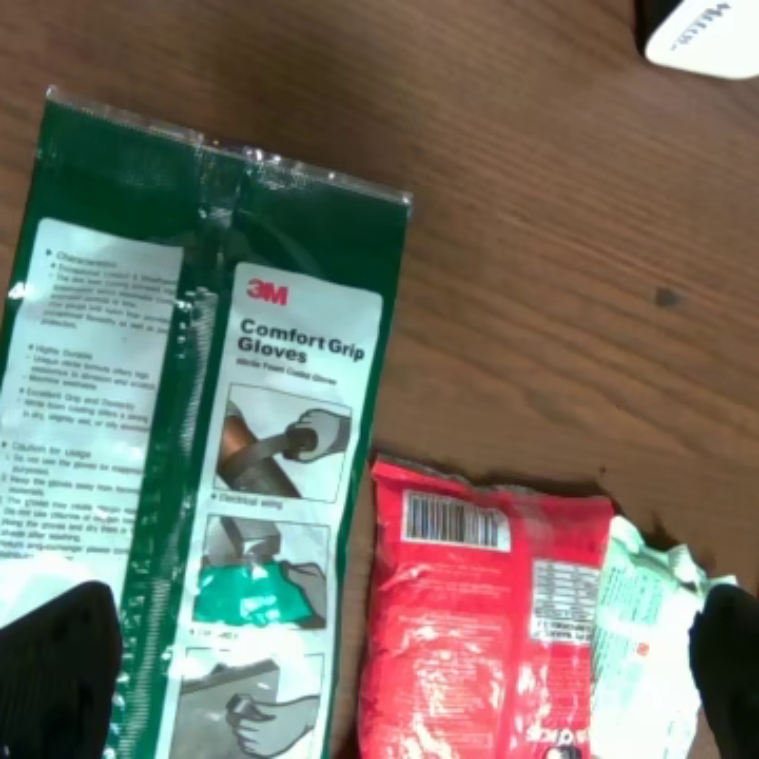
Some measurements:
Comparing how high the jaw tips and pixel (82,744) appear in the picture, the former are higher.
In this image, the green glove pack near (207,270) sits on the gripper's left.
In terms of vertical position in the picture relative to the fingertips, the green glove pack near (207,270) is further up.
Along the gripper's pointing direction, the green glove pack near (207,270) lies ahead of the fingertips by 7 inches.
